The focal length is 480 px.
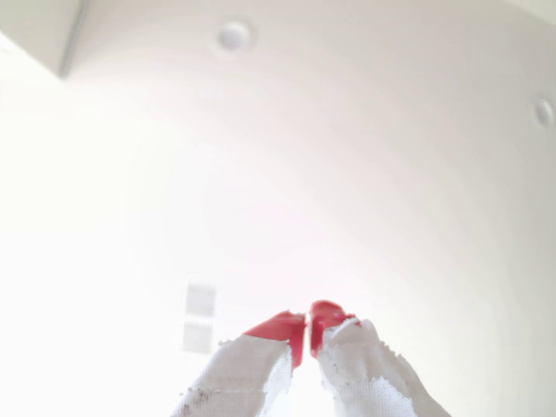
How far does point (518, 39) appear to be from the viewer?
39.35 inches

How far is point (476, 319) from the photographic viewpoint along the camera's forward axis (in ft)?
3.20

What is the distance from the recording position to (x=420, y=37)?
977 millimetres

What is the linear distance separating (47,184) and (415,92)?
2.652 ft

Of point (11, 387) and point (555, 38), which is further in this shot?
point (555, 38)

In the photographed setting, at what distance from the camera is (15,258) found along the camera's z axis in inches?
34.44

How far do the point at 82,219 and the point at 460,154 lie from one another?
82.0cm

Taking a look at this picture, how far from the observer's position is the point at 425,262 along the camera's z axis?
97.1 centimetres

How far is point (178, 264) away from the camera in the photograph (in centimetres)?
91.8

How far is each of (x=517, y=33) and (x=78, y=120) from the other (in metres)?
1.07

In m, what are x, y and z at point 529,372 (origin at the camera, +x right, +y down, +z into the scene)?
(0.644, 0.414, 0.982)

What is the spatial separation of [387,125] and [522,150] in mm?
366

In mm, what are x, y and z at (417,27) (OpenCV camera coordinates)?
(322, -417, 976)

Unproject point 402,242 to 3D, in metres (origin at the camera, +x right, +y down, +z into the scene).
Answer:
(0.259, 0.070, 0.969)

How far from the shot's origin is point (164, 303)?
910mm

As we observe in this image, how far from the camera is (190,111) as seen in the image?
92.8 cm

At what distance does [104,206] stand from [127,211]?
49 mm

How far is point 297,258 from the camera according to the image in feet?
3.10

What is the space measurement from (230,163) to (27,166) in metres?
0.44
